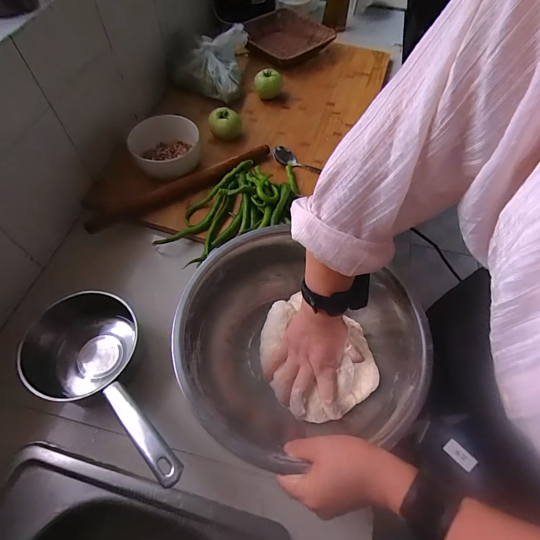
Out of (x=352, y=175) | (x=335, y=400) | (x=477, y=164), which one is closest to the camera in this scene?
(x=477, y=164)

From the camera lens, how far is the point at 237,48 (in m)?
0.86

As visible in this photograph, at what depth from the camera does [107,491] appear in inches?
16.57

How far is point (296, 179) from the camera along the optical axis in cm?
68.9

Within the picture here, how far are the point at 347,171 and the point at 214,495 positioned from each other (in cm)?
43.1

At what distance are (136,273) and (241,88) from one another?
52.3 cm

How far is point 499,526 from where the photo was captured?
260 mm

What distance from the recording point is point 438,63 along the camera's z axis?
0.19m

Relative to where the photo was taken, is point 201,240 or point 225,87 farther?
point 225,87

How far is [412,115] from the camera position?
8.55 inches

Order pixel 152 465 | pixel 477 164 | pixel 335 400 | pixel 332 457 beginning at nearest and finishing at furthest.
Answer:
pixel 477 164
pixel 332 457
pixel 152 465
pixel 335 400

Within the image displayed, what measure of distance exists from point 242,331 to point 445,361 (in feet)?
1.14

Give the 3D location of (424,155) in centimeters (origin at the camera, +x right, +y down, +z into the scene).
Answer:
(10.8, -8.0, 23.1)

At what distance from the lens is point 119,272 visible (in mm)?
624

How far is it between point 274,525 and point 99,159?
2.173 feet

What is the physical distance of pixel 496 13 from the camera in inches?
6.35

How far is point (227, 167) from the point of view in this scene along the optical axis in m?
0.66

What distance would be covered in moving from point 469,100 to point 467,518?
1.031 feet

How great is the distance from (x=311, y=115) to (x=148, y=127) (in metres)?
0.38

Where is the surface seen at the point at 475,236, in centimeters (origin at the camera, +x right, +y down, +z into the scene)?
(16.9, -2.7, 27.3)

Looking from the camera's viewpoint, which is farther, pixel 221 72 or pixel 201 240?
pixel 221 72

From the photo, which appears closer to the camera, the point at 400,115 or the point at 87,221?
the point at 400,115

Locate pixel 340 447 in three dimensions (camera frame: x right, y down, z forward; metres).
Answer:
(0.069, 0.174, 0.323)
